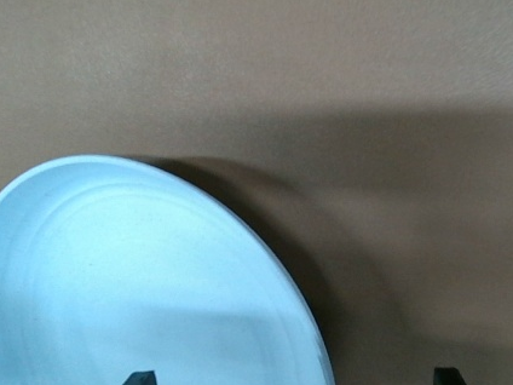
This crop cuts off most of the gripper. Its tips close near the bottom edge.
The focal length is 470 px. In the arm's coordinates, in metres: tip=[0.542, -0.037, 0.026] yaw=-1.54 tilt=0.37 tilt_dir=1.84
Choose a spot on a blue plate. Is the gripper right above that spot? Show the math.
Blue plate: at (144, 303)
Where the gripper would land: (329, 335)
Gap right in the picture ~ -0.091 m
Gap up in the picture ~ 0.004 m
Picture right, in the arm's axes = (cos(yaw), sin(yaw)) = (cos(-1.54), sin(-1.54)) = (0.031, -1.000)
Picture up, in the arm's axes = (-sin(yaw), cos(yaw)) = (1.000, 0.031)
Move = gap right * picture right + gap up * picture up = -0.091 * (0.031, -1.000) + 0.004 * (1.000, 0.031) = (0.001, 0.091) m
Goal = tip + move = (0.542, -0.037) + (0.001, 0.091) = (0.543, 0.054) m
Distance to move = sqrt(0.001**2 + 0.091**2) = 0.091 m
Lined up (within 0.02 m)? 0.091 >= 0.02, so no
